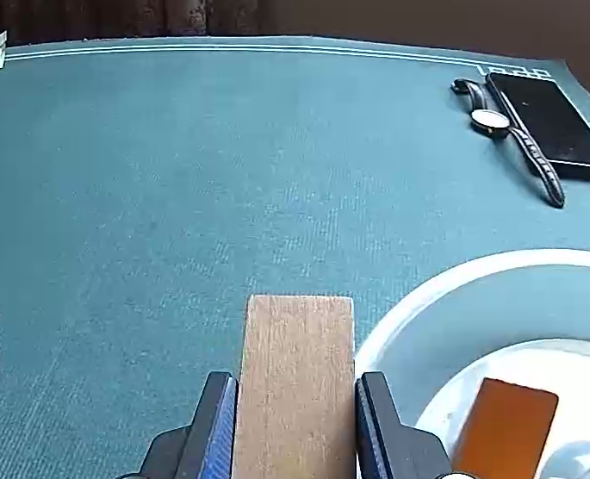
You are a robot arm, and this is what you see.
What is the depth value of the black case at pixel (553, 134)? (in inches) In this image, the depth of the black case at pixel (553, 134) is roughly 14.6 in.
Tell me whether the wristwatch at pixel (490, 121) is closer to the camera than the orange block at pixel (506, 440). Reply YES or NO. NO
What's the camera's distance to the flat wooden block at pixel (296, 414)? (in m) In camera coordinates, the flat wooden block at pixel (296, 414) has a depth of 0.108 m.
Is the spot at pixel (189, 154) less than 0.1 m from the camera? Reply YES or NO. NO
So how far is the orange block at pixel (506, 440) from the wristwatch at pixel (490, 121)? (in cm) As the crow flies, the orange block at pixel (506, 440) to the wristwatch at pixel (490, 121) is 28.6 cm.
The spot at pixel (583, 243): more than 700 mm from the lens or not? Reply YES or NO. NO
